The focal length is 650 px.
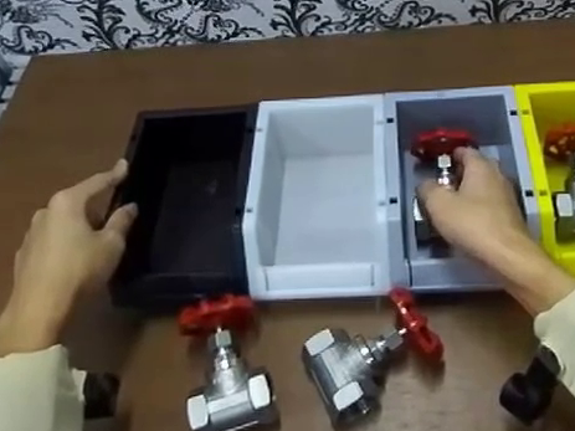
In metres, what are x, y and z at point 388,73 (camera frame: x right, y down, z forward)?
(0.123, -0.174, 0.774)

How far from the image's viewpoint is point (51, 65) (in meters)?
0.84

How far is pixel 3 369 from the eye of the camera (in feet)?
1.52

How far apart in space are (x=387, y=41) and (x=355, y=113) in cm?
16.9

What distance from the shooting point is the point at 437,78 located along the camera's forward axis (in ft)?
2.50

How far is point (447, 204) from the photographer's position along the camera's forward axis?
0.49 m

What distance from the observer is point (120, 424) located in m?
0.56

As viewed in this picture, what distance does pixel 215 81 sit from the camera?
80.2cm

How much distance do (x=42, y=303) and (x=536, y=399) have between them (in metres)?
0.34

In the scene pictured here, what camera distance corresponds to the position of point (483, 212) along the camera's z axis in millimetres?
470

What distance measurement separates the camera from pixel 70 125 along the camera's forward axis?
78.9 cm

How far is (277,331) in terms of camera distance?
58.4cm

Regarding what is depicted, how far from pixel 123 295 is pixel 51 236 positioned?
0.10 meters

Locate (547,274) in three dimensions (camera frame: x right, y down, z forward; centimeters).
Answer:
(17.6, 4.1, 43.0)

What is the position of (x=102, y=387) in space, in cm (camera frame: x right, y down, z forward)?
(-13.7, 12.7, 53.5)
